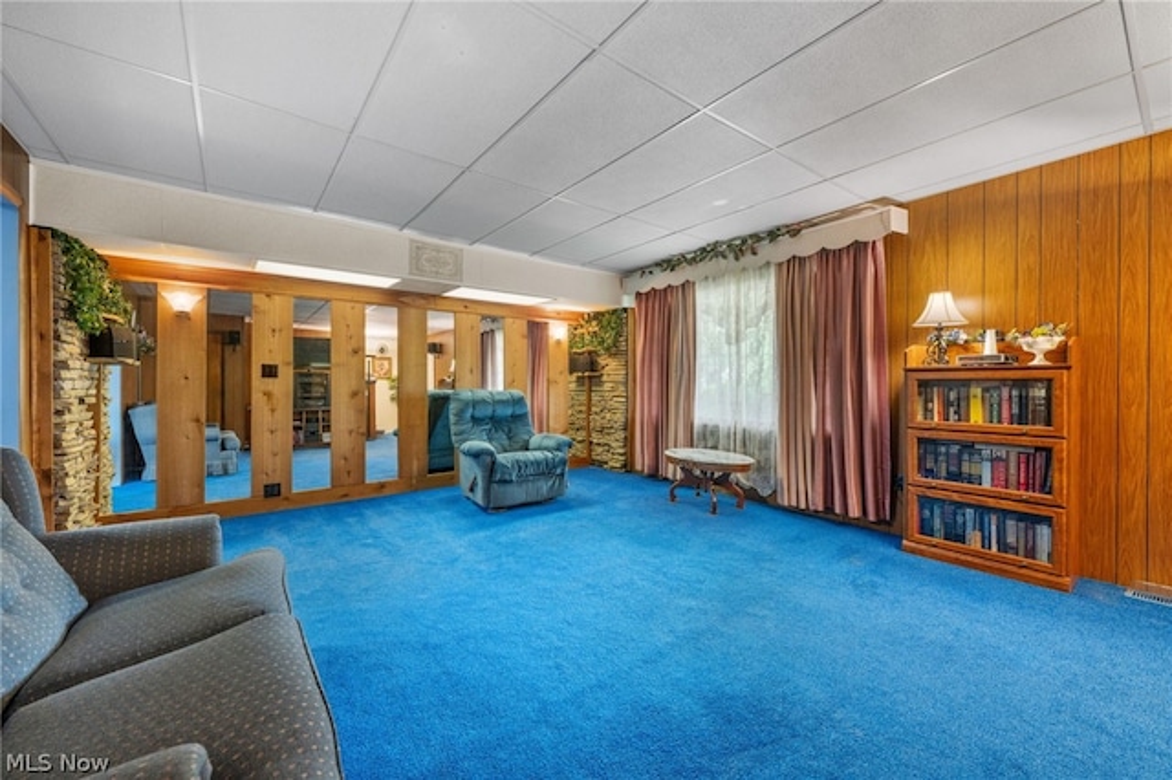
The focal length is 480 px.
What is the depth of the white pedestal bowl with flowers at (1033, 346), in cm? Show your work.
Edge pixels: (1006, 340), (1068, 328)
Actual size ~ 36.5 cm
Size in the image = sqrt((1068 - 1006)**2 + (340 - 328)**2) = 63 px
Distance = focal length * actual size / size in the image = 480 * 36.5 / 63 = 278.1 cm
